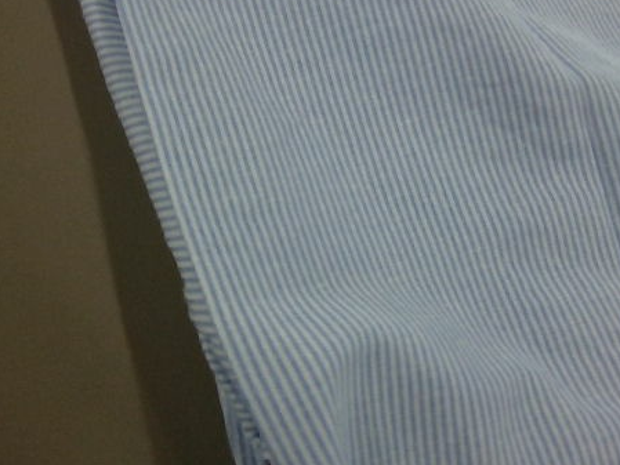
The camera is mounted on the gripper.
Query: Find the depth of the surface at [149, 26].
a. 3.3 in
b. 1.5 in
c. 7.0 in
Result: c. 7.0 in
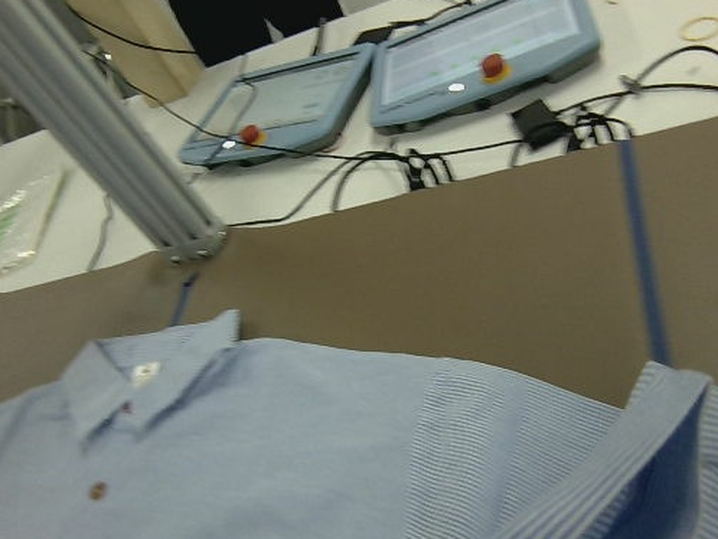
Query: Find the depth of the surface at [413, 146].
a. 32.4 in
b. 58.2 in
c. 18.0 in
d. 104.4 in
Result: a. 32.4 in
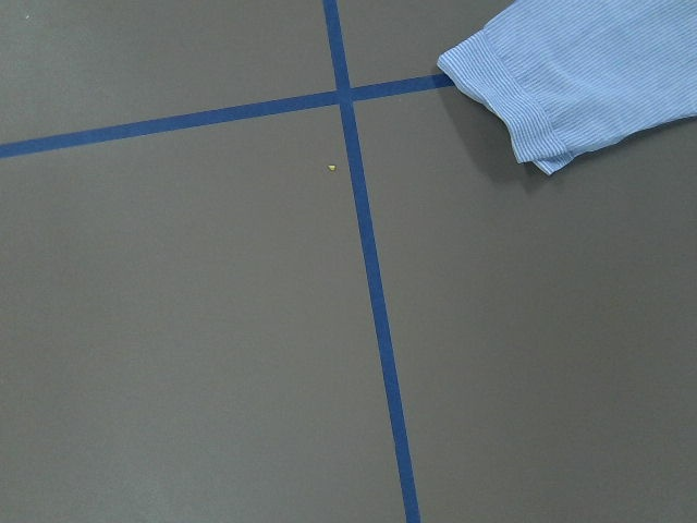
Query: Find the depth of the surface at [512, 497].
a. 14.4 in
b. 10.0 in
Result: a. 14.4 in
